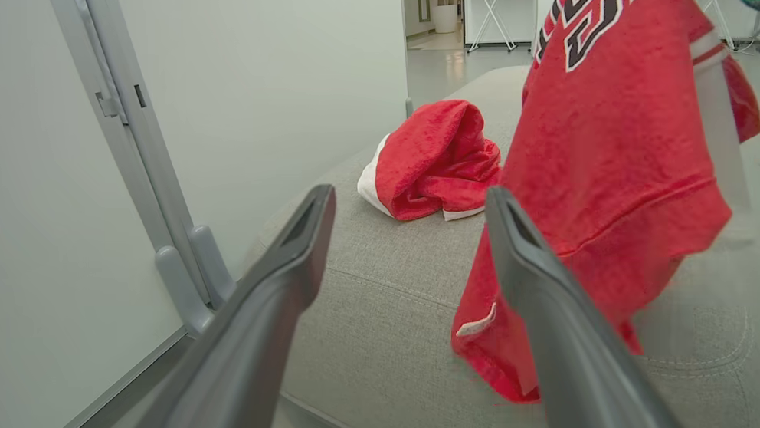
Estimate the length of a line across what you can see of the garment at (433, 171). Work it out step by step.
Actual span: about 14.3 cm
Endpoints: (405, 219), (474, 106)
Span in the image = sqrt((474 - 405)^2 + (219 - 106)^2) = 132 px
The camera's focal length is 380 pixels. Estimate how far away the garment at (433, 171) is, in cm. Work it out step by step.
Depth = focal length * actual span / span in the image = 380 * 14.3 / 132 = 41.2 cm
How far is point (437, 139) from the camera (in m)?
0.405
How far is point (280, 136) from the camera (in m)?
0.847
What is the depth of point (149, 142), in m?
0.586
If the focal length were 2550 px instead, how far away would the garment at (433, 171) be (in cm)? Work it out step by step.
Depth = focal length * actual span / span in the image = 2550 * 14.3 / 132 = 276.2 cm
